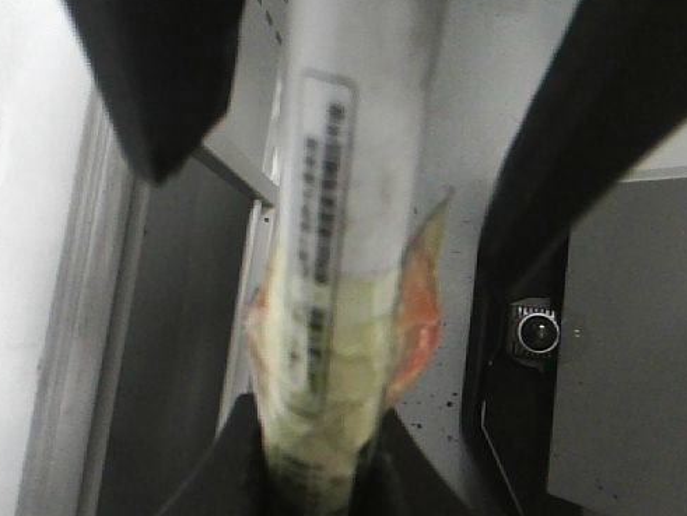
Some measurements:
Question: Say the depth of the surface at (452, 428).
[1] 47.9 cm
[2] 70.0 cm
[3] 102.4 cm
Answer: [3]

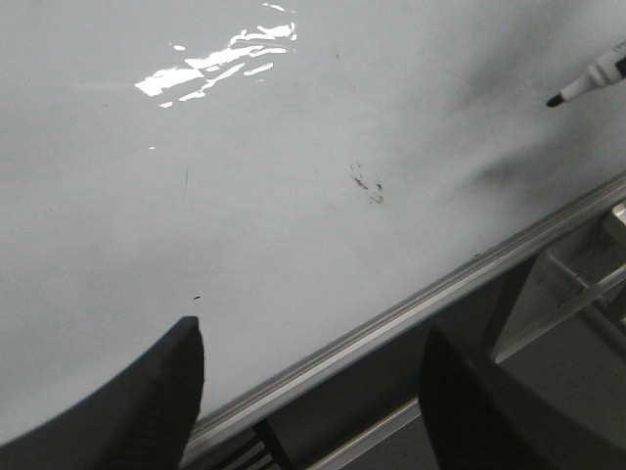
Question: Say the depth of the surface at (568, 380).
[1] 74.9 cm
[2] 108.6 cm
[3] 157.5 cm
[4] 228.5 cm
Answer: [2]

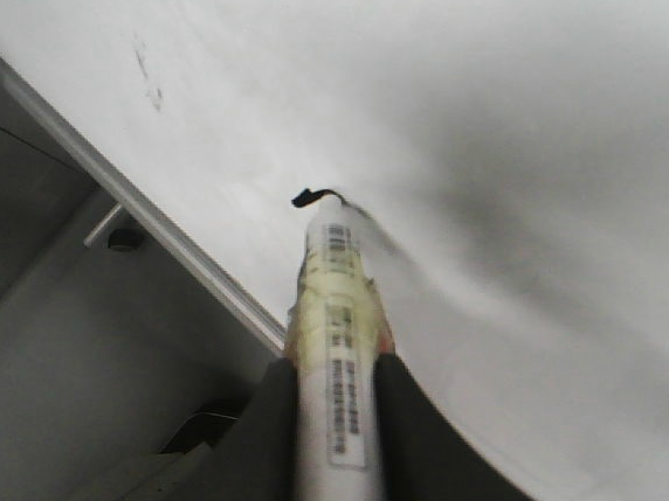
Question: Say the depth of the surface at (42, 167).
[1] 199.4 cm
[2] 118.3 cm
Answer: [2]

